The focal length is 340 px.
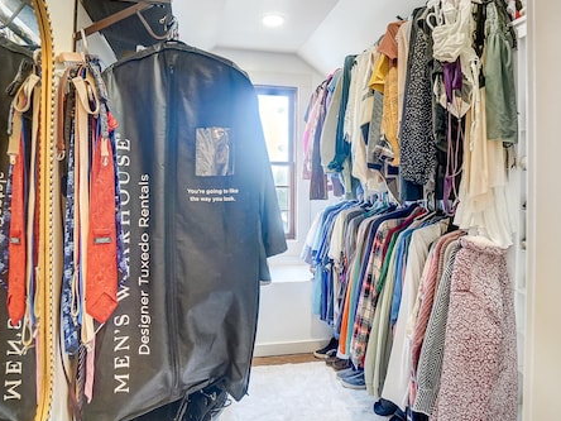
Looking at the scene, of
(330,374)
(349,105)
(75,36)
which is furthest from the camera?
(330,374)

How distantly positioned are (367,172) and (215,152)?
3.14 ft

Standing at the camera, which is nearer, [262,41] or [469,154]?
[469,154]

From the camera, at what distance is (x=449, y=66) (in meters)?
1.31

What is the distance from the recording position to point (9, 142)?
2.14 feet

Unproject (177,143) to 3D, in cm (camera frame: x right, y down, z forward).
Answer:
(-35, -23, 112)

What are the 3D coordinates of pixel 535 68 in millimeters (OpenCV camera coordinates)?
(505, -283, 692)

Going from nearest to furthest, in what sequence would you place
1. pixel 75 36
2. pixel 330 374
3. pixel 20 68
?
pixel 20 68
pixel 75 36
pixel 330 374

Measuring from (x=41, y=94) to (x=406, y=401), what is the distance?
175 centimetres

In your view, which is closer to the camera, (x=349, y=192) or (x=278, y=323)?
(x=349, y=192)

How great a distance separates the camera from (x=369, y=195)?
2.37 meters

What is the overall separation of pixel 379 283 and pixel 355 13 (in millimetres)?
1626

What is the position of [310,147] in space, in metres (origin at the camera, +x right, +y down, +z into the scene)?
(0.20, -0.44, 2.36)

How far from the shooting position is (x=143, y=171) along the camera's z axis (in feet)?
3.52

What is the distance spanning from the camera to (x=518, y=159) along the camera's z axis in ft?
4.15

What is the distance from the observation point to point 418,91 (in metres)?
1.40

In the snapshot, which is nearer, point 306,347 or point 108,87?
point 108,87

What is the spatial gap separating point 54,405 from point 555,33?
145cm

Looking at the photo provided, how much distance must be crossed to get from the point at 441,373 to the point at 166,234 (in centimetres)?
117

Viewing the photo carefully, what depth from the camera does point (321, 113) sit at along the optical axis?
227cm

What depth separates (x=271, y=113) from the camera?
311 cm

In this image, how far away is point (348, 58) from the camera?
6.50 feet

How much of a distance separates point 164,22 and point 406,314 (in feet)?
5.18
